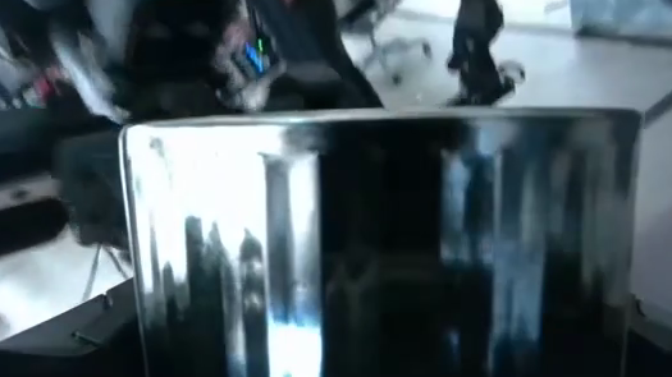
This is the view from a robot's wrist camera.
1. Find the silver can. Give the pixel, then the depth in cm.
(382, 260), 5.7 centimeters
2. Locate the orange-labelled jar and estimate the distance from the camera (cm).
I can't tell, because I don't see any orange-labelled jar.
